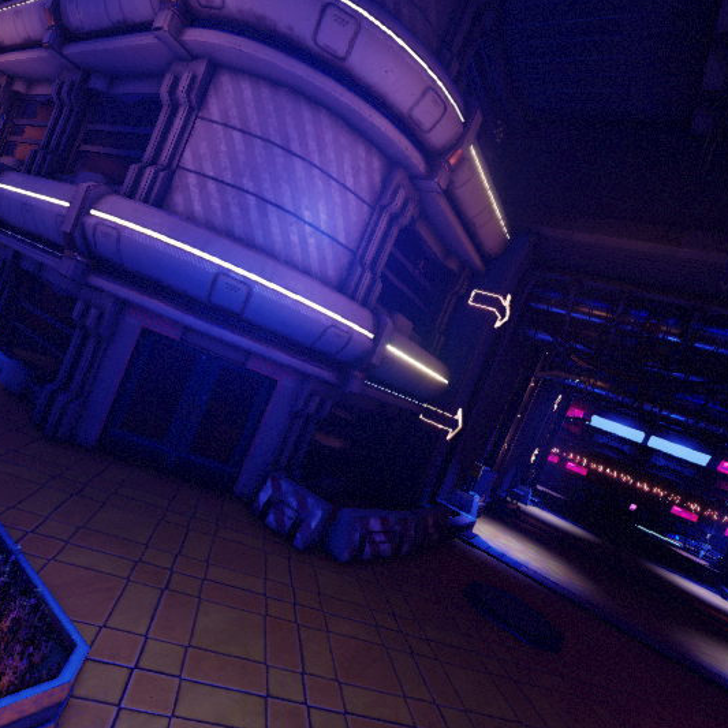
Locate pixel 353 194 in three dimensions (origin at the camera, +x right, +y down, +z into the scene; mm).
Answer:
(-234, -3358, 8988)

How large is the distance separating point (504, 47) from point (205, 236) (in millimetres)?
9887

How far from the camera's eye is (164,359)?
8721 millimetres

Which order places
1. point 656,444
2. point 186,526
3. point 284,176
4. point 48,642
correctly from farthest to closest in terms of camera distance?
1. point 656,444
2. point 284,176
3. point 186,526
4. point 48,642

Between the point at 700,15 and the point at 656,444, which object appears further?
the point at 656,444

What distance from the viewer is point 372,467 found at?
13.4 metres

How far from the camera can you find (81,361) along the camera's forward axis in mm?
8354

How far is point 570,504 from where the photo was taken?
38736 millimetres

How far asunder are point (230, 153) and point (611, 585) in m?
17.5

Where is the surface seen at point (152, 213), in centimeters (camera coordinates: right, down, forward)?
(-357, -250, 744)

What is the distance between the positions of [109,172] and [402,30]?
23.2ft

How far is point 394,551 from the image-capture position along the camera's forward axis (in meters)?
9.28

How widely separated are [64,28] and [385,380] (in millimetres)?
11204

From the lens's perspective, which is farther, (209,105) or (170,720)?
(209,105)

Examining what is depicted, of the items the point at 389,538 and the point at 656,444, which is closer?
the point at 389,538

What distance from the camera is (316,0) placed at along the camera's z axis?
740 centimetres

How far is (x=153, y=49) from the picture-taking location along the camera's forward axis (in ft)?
29.1

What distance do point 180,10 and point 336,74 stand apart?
119 inches

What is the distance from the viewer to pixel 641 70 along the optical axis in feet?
36.3

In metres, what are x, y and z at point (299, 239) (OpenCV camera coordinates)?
(-1.25, -2.37, 8.57)

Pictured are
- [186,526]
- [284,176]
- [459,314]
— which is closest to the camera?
[186,526]

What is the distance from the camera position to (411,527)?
9839mm

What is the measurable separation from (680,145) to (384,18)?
885 cm
